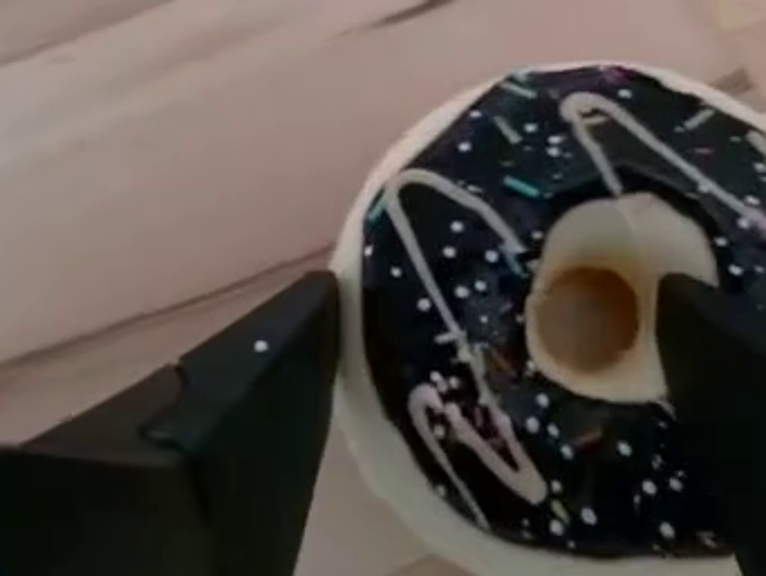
How far the fingers are from the chocolate donut located at (484,361)? Give it in cm.
Answer:
1.2 centimeters
